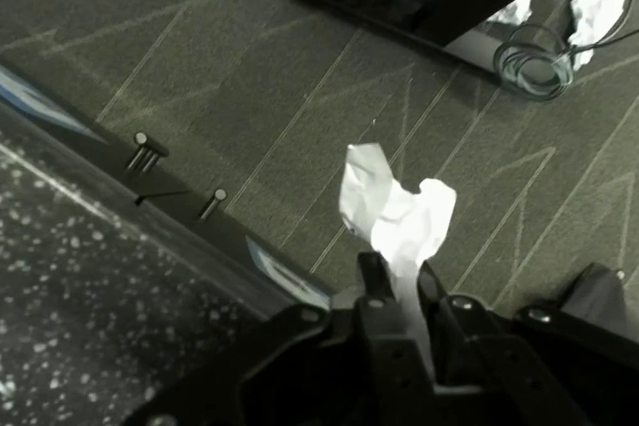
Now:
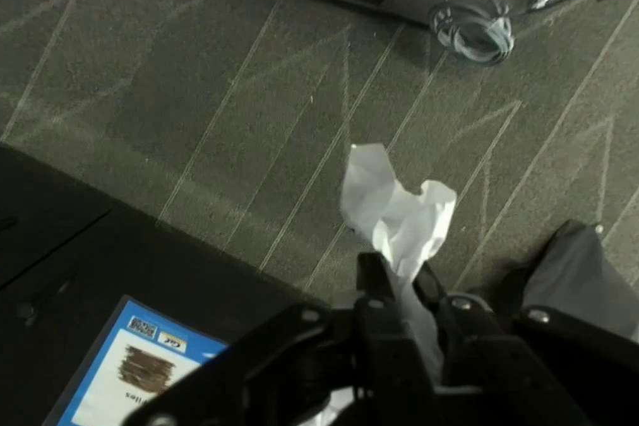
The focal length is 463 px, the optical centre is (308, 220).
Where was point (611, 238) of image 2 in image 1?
[630, 286]
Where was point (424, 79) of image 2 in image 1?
[473, 118]
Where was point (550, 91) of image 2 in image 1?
[580, 143]
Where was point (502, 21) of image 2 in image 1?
[565, 57]
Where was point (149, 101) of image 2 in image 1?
[232, 106]
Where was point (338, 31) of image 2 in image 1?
[402, 67]
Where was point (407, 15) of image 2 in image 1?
[466, 59]
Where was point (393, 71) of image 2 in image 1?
[447, 108]
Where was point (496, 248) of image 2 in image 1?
[527, 282]
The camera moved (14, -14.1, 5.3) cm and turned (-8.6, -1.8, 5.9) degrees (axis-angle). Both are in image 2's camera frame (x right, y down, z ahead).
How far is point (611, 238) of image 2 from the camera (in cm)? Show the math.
Match in image 1: (630, 286)
Lens distortion: small
Corrected for the turn = (630, 286) rotated by (8.6, 1.8, -5.9) degrees = (652, 182)
Parallax in y = 182 - 238 = -56 px
Pixels from centre = 182 - 220 = -38 px
Depth = (focal length * move down - pixels from centre * move ahead) / parallax = (463 * (-14.1) - (-38) * 5.3) / (-56) = (-6528.3 - (-201.4)) / (-56) = -6326.9 / (-56) = 113.0 cm
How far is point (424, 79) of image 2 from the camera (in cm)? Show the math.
Match in image 1: (473, 118)
Lens distortion: small
Corrected for the turn = (473, 118) rotated by (8.6, 1.8, -5.9) degrees = (482, 22)
Parallax in x = 482 - 424 = 58 px
Pixels from centre = 482 - 308 = 174 px
Depth = (focal length * move right - pixels from centre * move ahead) / parallax = (463 * 14 - 174 * 5.3) / 58 = (6482 - 922.2) / 58 = 5559.8 / 58 = 95.9 cm
